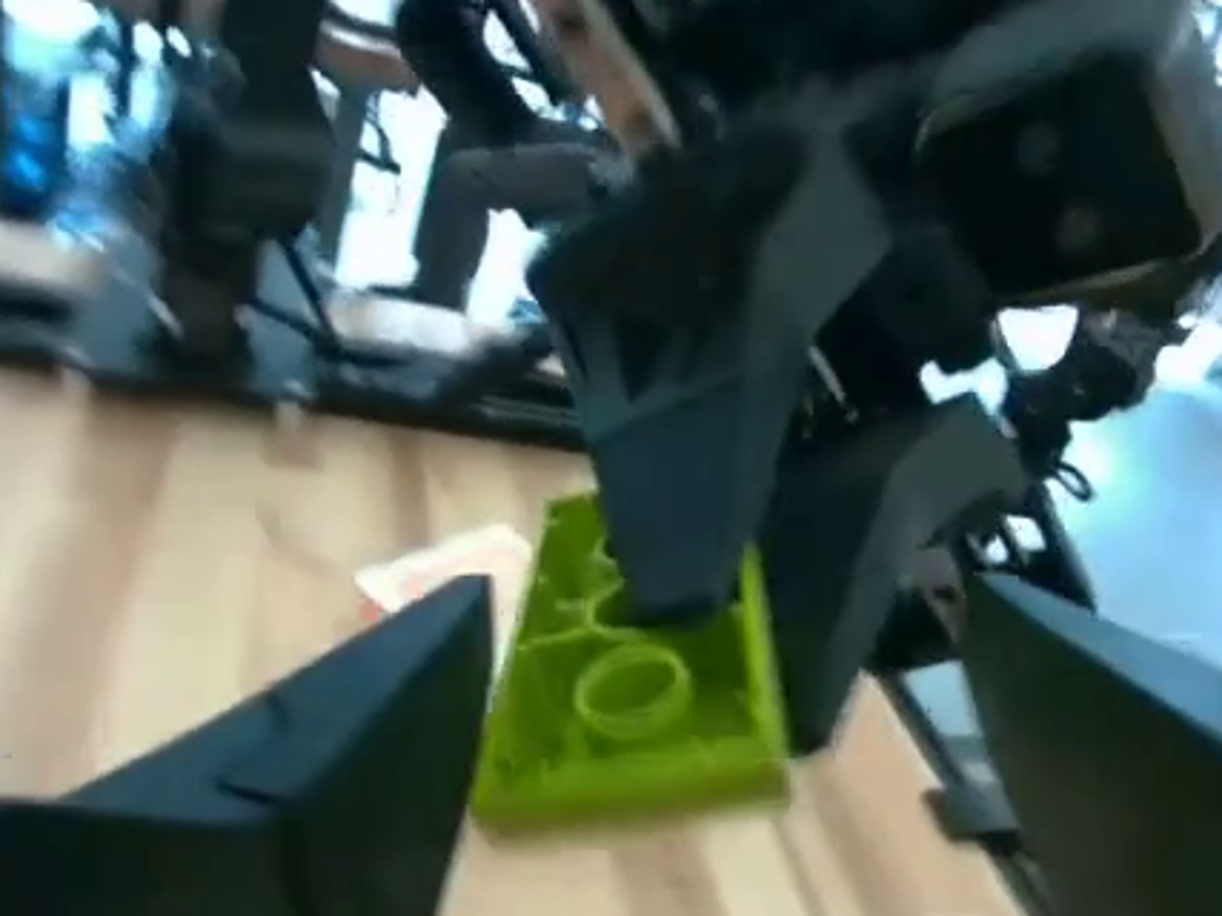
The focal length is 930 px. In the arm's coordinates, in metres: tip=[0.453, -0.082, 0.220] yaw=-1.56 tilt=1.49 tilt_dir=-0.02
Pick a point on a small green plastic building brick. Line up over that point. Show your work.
Small green plastic building brick: pixel (636, 725)
Going straight down, the gripper lands at: (744, 619)
Offset right in the image ≈ -0.011 m
Offset up in the image ≈ -0.015 m
Image right, in the arm's axes = (cos(yaw), sin(yaw)) = (cos(-1.56), sin(-1.56)) = (0.011, -1.000)
Image up, in the arm's axes = (-sin(yaw), cos(yaw)) = (1.000, 0.011)
Move = offset right × image right + offset up × image up = -0.011 × (0.011, -1.000) + (-0.015) × (1.000, 0.011) = (-0.015, 0.011) m
Goal = tip + move = (0.453, -0.082) + (-0.015, 0.011) = (0.438, -0.071) m
Distance to move = √((-0.015)² + 0.011²) = 0.019 m
Lined up before moving (within 0.02 m)? 0.019 < 0.02, so yes
